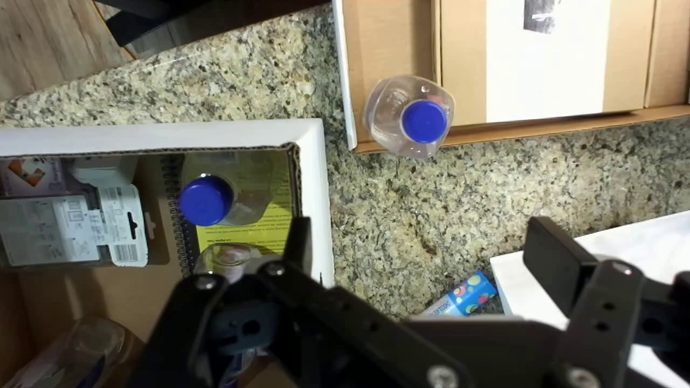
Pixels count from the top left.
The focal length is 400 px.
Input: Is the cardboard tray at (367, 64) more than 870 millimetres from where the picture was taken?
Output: No
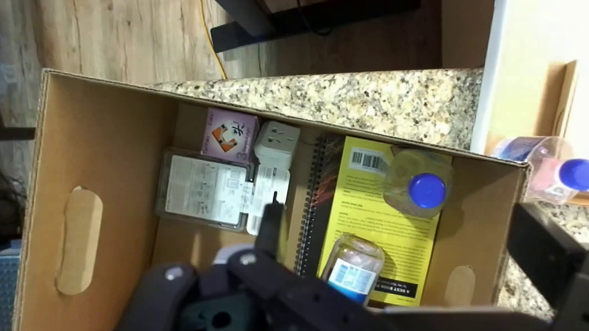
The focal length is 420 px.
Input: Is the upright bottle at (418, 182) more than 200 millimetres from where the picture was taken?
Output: Yes
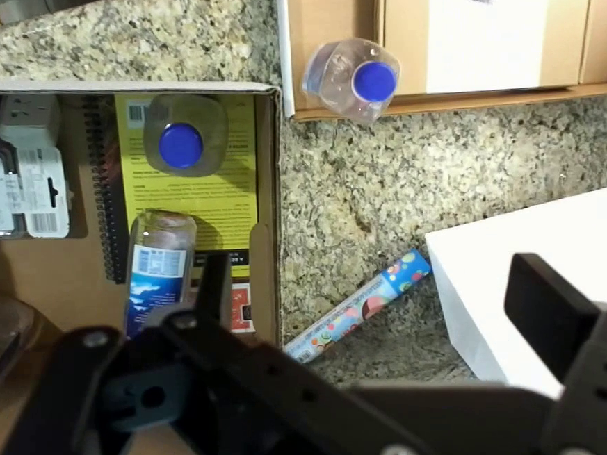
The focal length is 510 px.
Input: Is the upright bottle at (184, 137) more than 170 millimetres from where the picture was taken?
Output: Yes
